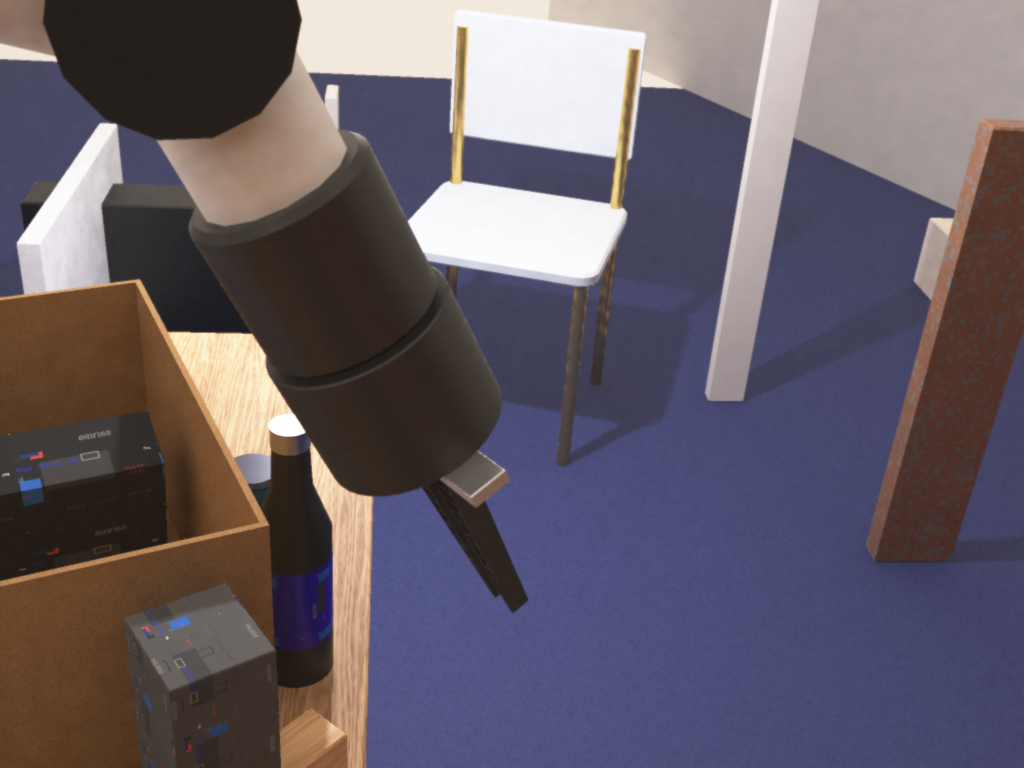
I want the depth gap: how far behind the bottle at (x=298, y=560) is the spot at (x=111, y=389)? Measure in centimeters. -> 22.0 cm
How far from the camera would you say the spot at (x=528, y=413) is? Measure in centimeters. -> 277.4 cm
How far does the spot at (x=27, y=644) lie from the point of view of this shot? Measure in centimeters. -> 73.3 cm
